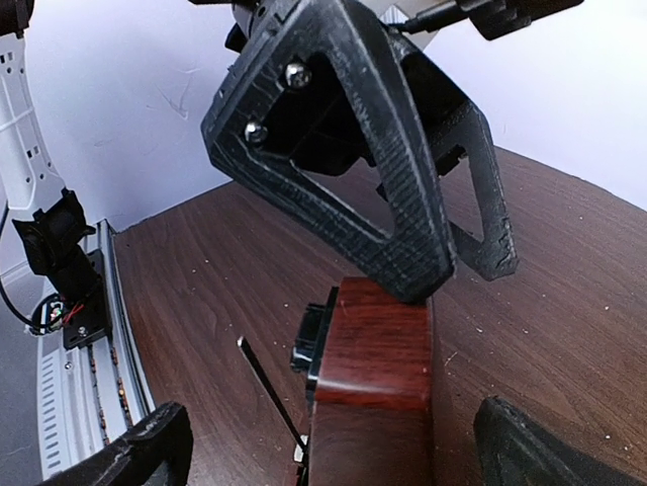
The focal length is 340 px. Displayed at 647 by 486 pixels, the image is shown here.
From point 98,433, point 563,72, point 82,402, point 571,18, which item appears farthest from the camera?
point 563,72

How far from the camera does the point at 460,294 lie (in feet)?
1.099

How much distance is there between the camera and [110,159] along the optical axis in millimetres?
518

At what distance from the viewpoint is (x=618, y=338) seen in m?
0.249

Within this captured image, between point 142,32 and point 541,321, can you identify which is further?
point 142,32

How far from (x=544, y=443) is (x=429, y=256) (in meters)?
0.054

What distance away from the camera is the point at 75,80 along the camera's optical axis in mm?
423

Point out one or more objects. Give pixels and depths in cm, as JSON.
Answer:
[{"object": "small reddish-brown wooden pyramid metronome", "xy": [375, 354], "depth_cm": 7.0}]

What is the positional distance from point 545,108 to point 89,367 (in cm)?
79.0

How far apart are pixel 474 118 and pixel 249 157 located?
0.333 ft

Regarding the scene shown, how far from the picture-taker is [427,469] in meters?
0.068

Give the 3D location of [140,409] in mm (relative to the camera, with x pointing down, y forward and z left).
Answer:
(156, 258, 174)

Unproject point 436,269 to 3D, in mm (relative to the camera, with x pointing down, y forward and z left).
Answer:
(6, 73, -24)

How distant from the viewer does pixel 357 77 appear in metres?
0.075

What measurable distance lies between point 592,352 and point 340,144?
12.06 inches

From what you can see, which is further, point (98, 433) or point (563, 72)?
point (563, 72)

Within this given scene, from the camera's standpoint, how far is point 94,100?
459mm

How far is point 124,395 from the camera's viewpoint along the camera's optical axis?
0.271 metres
